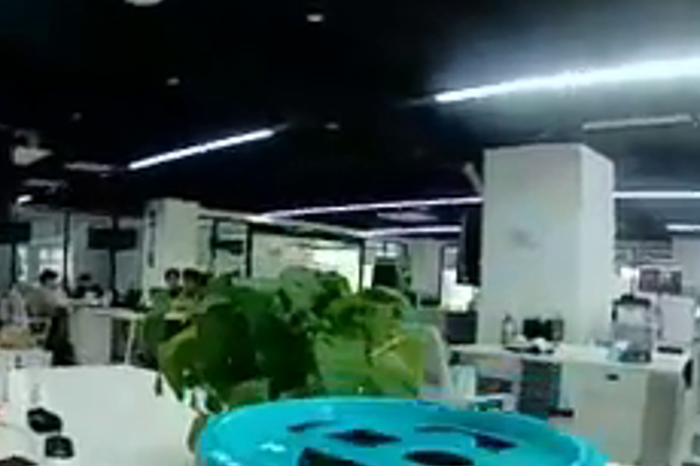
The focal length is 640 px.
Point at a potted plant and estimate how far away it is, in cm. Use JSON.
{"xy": [251, 342], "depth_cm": 72.7}
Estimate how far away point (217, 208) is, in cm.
633.4
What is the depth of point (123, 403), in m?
1.454
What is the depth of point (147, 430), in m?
1.190
